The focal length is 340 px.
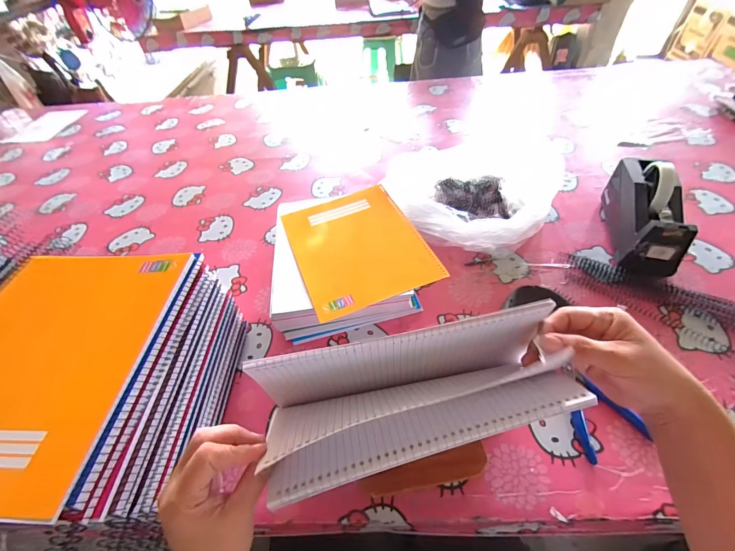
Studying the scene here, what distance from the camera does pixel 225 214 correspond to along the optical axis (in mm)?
716

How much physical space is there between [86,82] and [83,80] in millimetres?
11

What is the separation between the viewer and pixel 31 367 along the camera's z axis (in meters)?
0.42

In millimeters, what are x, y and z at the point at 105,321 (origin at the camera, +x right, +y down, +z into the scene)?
(-396, 69, 511)

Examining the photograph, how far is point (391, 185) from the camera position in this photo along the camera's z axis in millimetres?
690

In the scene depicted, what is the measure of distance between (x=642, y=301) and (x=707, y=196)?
0.35 metres

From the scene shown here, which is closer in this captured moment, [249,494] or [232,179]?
[249,494]

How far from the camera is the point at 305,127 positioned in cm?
96.9

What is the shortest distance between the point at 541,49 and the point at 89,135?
2.09 metres

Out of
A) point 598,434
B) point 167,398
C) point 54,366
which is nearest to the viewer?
point 167,398

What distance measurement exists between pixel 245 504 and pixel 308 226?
1.365 ft

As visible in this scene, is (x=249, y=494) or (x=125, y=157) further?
(x=125, y=157)

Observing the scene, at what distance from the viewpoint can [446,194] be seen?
0.70 m

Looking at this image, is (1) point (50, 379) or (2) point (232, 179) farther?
(2) point (232, 179)

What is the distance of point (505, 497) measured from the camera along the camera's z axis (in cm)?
36.2

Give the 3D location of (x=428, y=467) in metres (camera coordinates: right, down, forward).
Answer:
(0.069, 0.218, 0.383)

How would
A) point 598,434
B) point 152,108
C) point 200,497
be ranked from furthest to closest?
point 152,108 → point 598,434 → point 200,497

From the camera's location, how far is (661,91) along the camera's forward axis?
40.02 inches

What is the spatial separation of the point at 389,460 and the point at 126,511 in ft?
0.74

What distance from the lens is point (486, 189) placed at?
0.70m

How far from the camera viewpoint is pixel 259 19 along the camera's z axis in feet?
6.27

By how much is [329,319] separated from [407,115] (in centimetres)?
75.0

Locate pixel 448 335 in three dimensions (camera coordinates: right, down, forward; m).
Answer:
(0.066, 0.048, 0.273)
